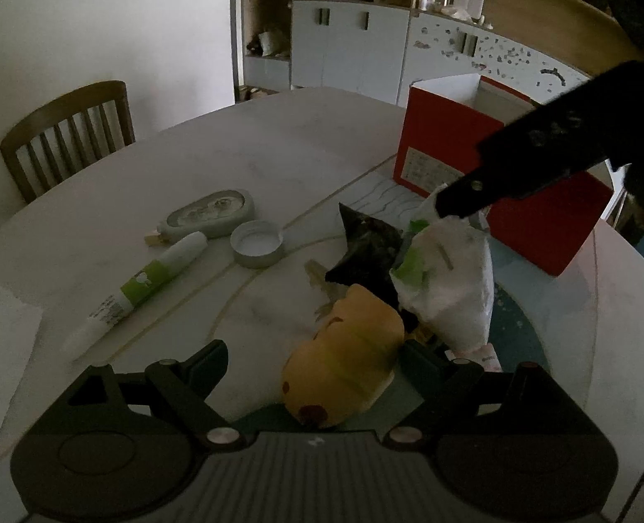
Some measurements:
How much extra depth does point (130, 182) have over point (476, 263)? Round it.
~0.16 metres
Let me check the distance from point (135, 71) to point (476, 263). Round it.
~1.14 metres
How far from the camera would you say point (111, 382) is? Round it.
~0.07 metres
how far away is point (383, 42) from the camera in this shot
Round it.
~1.68 metres
